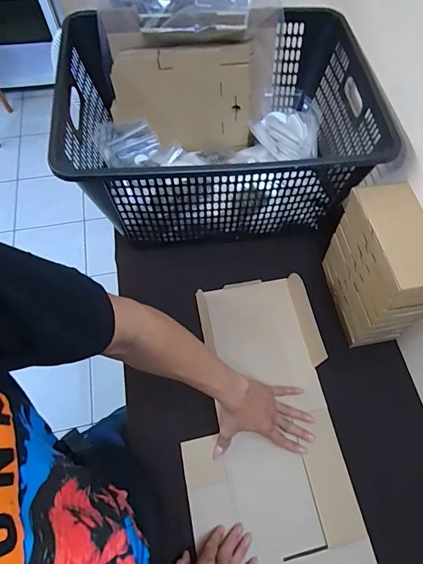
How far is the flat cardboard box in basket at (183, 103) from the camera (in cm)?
87.9
